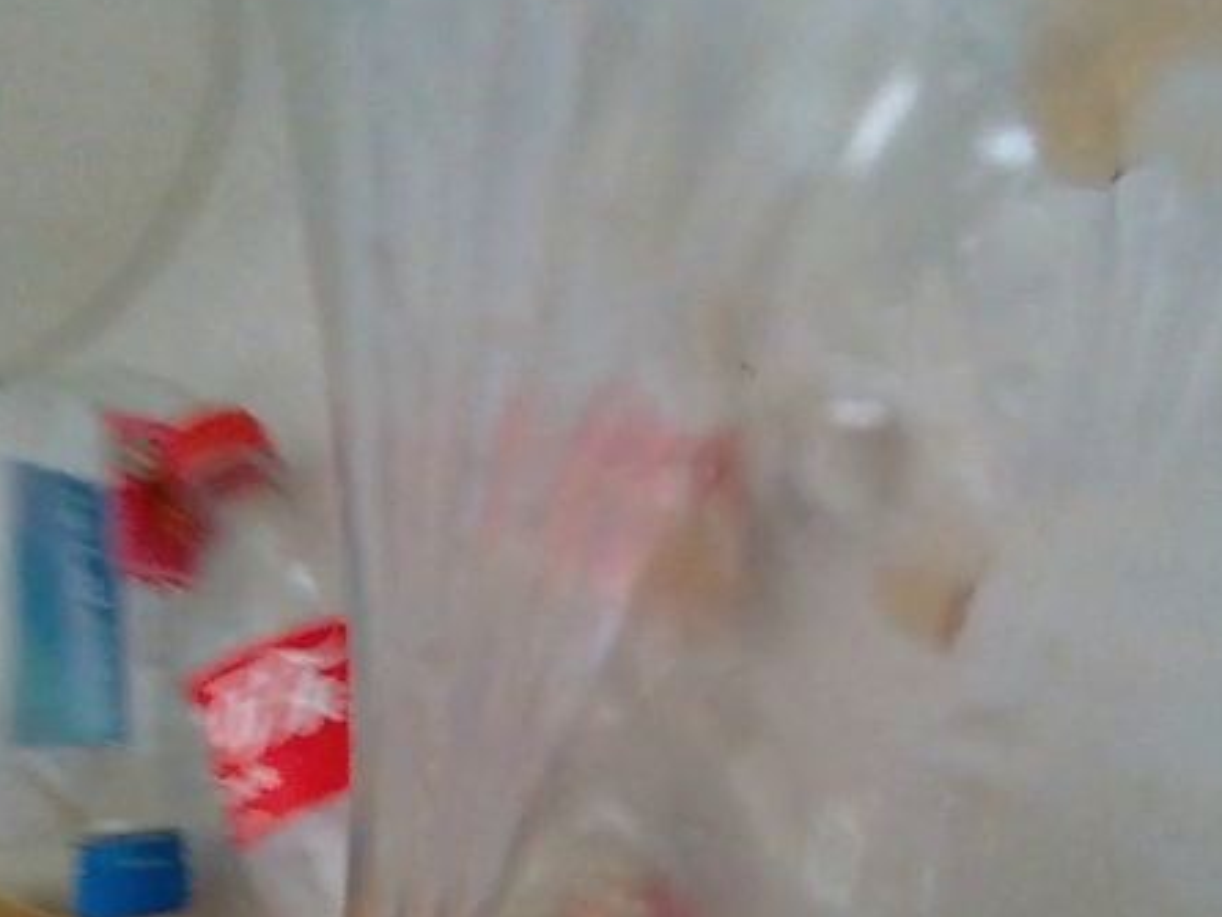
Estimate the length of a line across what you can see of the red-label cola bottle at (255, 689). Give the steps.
Physical size ≈ 4.1 cm
Endpoints: (188, 695), (349, 681)
Size in the image = √((349 - 188)² + (695 - 681)²) = 162 px
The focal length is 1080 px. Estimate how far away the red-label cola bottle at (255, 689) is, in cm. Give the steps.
Distance = focal length · physical size / size in the image = 1080 · 4.1 / 162 = 27.3 cm
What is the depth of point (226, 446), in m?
0.306
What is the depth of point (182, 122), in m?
0.371
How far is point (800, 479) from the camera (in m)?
0.278
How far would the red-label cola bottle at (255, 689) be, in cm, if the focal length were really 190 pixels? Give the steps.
Distance = focal length · physical size / size in the image = 190 · 4.1 / 162 = 4.8 cm
